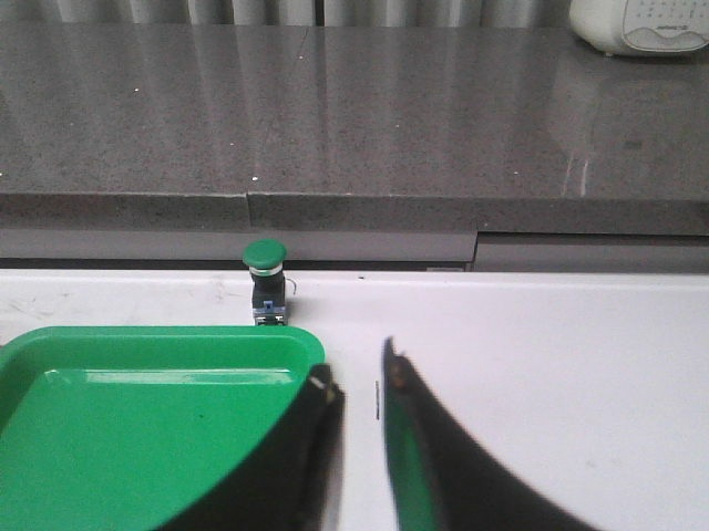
- the surface at 142,344 depth value: 44.8 cm
- the surface at 217,284 depth value: 55.0 cm
- the surface at 556,482 depth value: 37.9 cm
